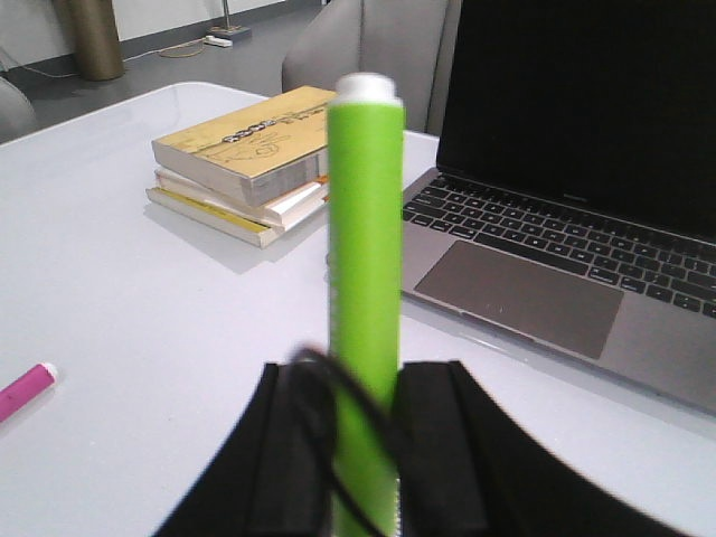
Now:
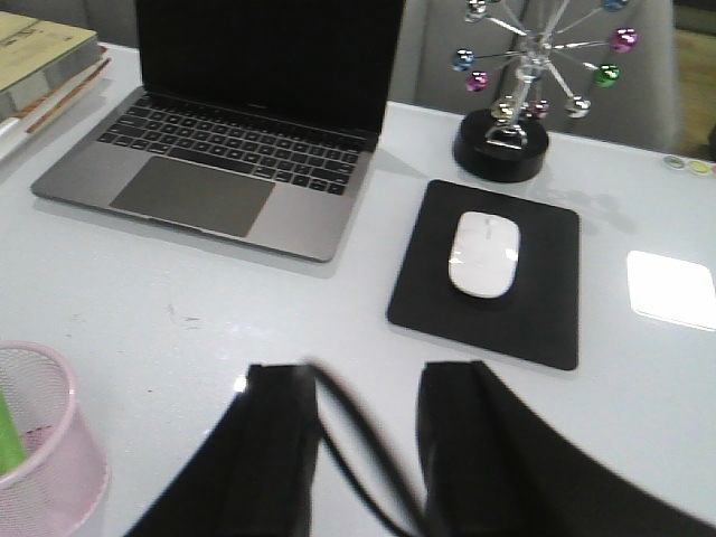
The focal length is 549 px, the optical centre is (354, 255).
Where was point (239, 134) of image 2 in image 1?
[559, 227]
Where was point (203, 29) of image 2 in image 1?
[529, 106]
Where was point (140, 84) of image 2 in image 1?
[433, 165]
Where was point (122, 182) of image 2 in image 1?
[425, 265]
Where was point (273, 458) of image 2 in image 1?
on the gripper
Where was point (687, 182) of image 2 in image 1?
out of view
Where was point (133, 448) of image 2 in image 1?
out of view
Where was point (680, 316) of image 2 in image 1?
out of view
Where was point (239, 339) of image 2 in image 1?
hidden
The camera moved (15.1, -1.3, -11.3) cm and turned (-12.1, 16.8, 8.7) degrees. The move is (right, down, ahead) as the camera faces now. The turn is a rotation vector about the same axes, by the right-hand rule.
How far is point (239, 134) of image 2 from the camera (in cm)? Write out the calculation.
Same point in image 1: (559, 227)
Lens distortion: small
Without the rotation = (559, 227) rotated by (12.1, -16.8, -8.7) degrees = (378, 94)
Shift in x = 378 − 239 = 139 px
Pixels from centre = 378 − 354 = 24 px
Depth = (focal length × move right − pixels from centre × move ahead) / shift = (549 × 15.1 − 24 × (-11.3)) / 139 = (8289.9 − (-271.2)) / 139 = 8561.1 / 139 = 61.6 cm
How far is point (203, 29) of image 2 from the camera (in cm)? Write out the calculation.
Same point in image 1: (529, 106)
Lens distortion: small
Without the rotation = (529, 106) rotated by (12.1, -16.8, -8.7) degrees = (336, -33)
Shift in x = 336 − 203 = 133 px
Pixels from centre = 336 − 354 = -18 px
Depth = (focal length × move right − pixels from centre × move ahead) / shift = (549 × 15.1 − (-18) × (-11.3)) / 133 = (8289.9 − 203.4) / 133 = 8086.5 / 133 = 60.8 cm
